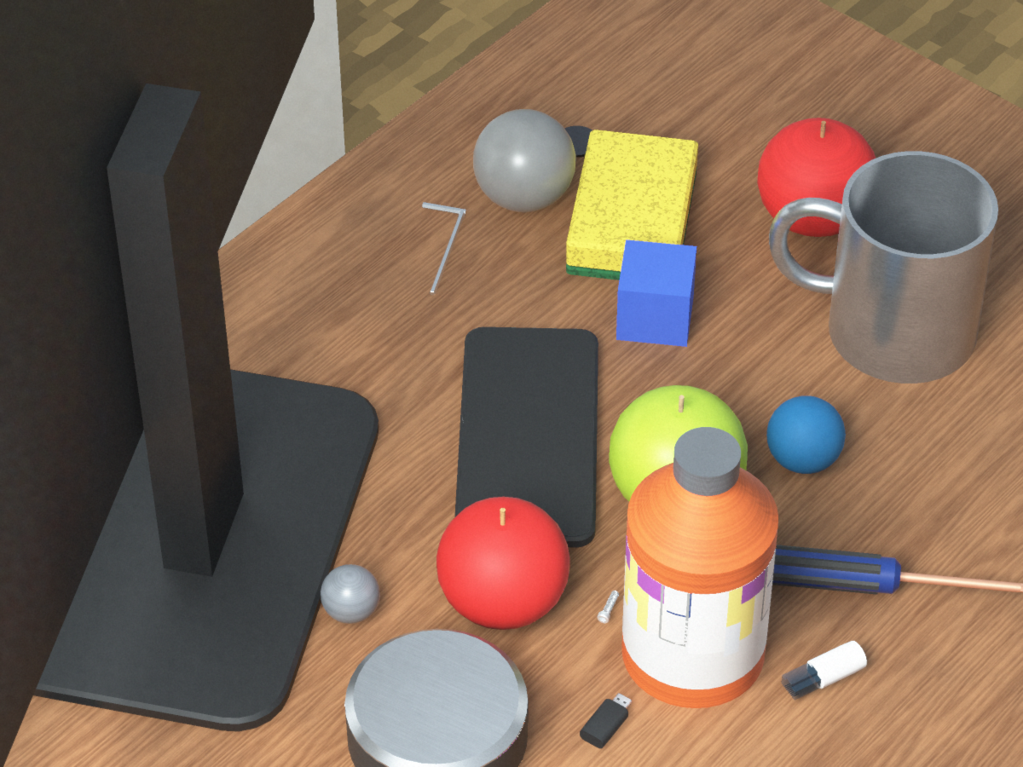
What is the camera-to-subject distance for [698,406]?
1.444 meters

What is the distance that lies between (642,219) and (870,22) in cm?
148.7

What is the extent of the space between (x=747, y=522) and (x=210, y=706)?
272mm

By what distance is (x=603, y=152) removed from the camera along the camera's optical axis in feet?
5.325

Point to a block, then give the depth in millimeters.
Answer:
[655, 292], 1531 millimeters

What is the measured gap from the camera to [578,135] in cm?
166.6

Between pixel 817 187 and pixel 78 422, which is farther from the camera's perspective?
pixel 817 187

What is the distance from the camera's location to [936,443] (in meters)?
1.510

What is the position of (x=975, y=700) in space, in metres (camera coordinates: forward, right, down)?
(1.400, 0.222, 0.151)

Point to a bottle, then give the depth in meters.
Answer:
(698, 574), 1.323 meters

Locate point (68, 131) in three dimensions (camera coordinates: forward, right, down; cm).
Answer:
(119.0, -18.0, -10.2)

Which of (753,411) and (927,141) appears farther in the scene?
(927,141)

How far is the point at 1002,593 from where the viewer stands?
1.444 meters

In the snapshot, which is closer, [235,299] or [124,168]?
[124,168]

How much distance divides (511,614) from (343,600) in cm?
8.2

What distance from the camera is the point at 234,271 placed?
1596mm

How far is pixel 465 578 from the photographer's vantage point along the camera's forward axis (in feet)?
4.569

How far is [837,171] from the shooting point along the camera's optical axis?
5.149 ft

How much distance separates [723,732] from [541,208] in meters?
0.354
